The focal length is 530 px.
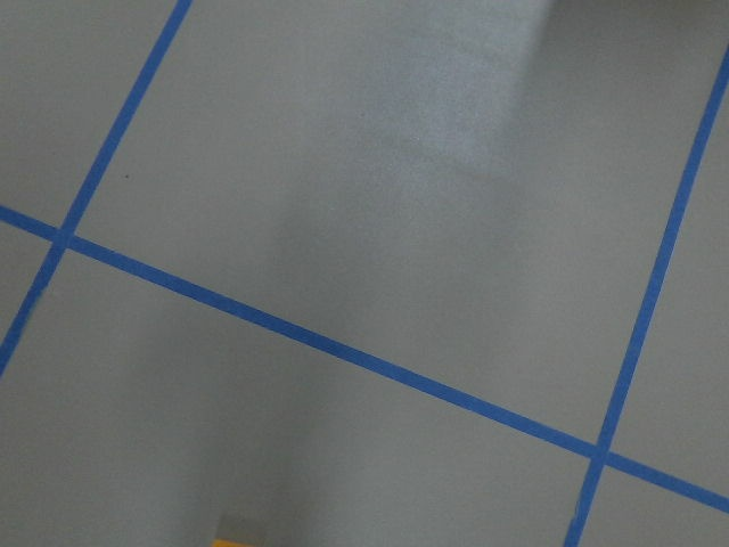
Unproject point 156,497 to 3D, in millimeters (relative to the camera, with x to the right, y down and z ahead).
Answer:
(-137, 148, 344)

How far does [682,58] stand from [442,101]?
0.643ft

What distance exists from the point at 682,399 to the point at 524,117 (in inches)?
9.19

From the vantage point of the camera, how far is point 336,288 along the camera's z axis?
1.213 ft

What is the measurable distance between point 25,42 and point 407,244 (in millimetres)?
313

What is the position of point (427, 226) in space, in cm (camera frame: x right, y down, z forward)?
(4.5, -3.3, 38.0)

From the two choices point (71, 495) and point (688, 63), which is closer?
point (71, 495)

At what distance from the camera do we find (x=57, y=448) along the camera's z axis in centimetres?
34.4

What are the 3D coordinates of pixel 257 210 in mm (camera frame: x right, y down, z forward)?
(-77, -44, 374)

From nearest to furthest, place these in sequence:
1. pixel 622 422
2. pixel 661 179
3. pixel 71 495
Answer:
pixel 71 495 < pixel 622 422 < pixel 661 179

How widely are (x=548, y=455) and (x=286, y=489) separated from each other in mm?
180

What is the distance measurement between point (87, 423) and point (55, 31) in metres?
0.281

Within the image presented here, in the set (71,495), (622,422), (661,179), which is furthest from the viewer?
(661,179)

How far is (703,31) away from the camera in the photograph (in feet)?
1.361

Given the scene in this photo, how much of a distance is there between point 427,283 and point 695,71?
0.272 metres

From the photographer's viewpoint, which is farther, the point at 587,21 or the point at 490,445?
the point at 587,21

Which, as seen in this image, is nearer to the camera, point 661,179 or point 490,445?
point 490,445

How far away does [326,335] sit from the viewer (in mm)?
365

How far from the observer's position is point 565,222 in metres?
0.387

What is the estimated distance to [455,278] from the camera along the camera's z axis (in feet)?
1.233

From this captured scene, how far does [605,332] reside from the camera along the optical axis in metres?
0.377

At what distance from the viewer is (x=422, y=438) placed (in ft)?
1.180

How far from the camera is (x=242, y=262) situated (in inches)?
14.49
